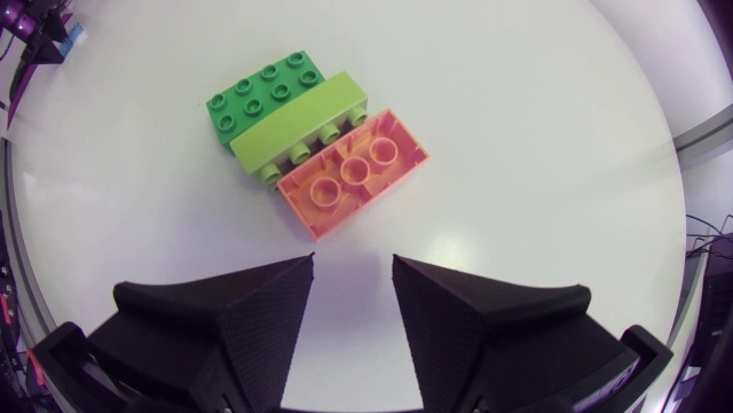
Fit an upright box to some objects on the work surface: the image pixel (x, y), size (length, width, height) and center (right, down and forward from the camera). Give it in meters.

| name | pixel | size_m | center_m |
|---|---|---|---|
| pink toy brick | [354, 170] | [0.065, 0.031, 0.022] | [-0.006, -0.015, 0.124] |

